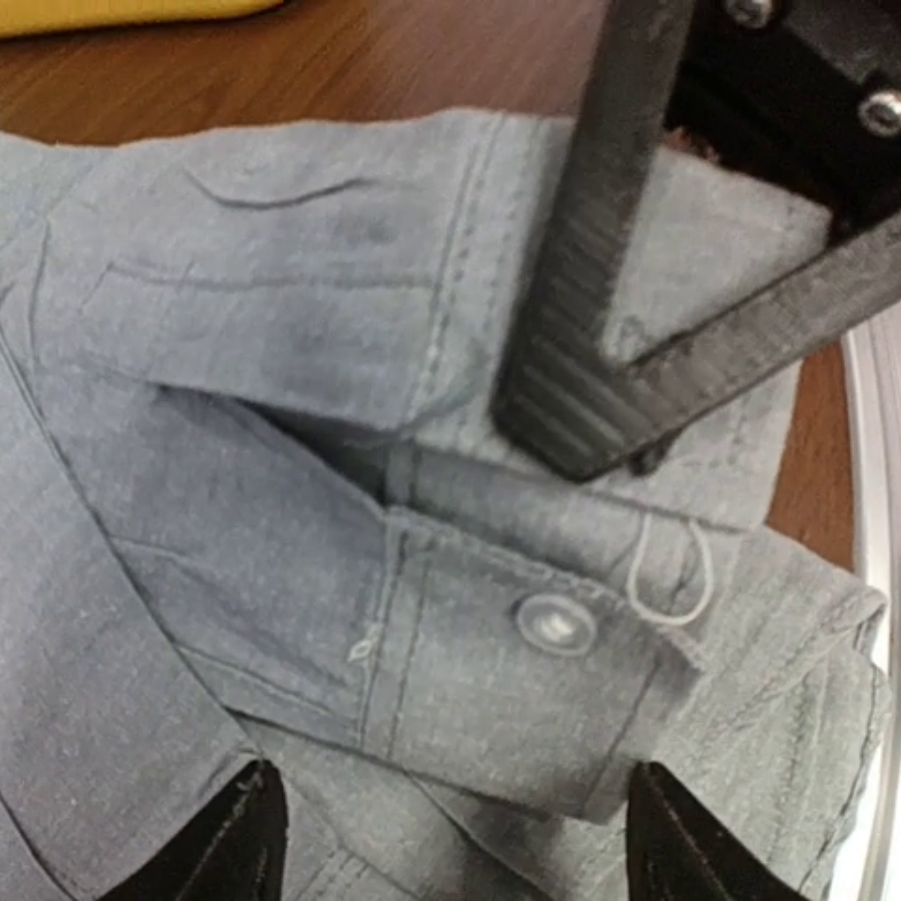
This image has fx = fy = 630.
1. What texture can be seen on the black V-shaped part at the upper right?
Fine parallel ridges
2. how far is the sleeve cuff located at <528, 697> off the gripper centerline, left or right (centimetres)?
My estimate is 1.1 cm right.
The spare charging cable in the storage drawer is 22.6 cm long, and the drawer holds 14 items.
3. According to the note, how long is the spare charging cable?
The spare charging cable is 22.6 cm long.
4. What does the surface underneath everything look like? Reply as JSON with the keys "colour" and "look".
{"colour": "brown", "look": "wood grain"}
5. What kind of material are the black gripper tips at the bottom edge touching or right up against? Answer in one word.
Fabric
